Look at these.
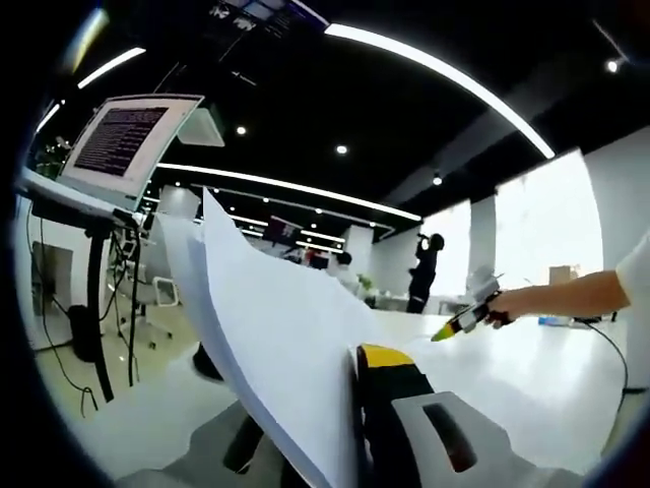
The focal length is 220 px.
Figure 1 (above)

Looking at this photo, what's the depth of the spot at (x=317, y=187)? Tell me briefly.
I'd say 455cm.
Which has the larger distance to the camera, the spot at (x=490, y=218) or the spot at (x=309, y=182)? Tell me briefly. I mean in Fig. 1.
the spot at (x=309, y=182)
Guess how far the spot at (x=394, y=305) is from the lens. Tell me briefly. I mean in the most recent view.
Around 354cm.
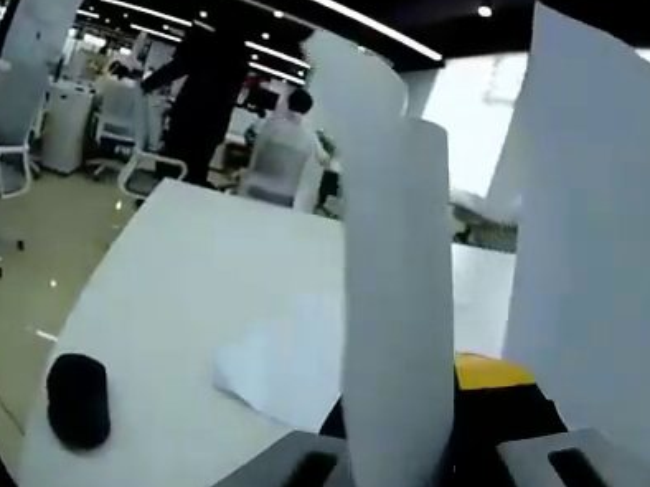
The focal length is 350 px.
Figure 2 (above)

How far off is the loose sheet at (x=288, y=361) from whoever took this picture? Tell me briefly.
Around 41cm.
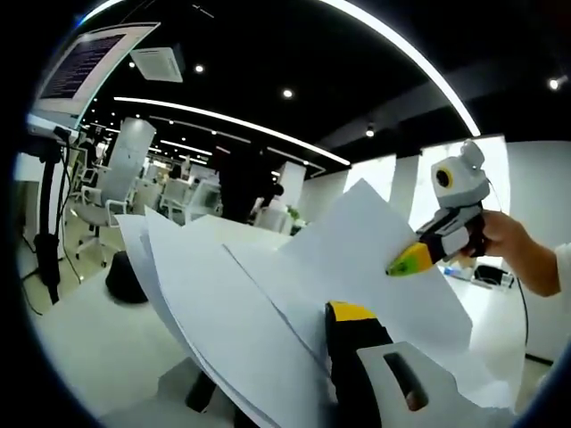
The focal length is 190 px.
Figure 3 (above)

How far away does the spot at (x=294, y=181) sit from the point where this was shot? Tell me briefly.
It's roughly 628cm from the lens.
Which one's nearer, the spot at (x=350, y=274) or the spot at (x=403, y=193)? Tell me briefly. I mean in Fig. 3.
The spot at (x=350, y=274) is nearer.
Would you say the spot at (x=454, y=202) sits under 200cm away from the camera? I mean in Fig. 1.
no
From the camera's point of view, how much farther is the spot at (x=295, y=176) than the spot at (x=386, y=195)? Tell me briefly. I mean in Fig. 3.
The spot at (x=295, y=176) sits 270cm further back.
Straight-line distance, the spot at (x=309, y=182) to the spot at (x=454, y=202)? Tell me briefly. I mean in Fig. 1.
Looks like 307cm.
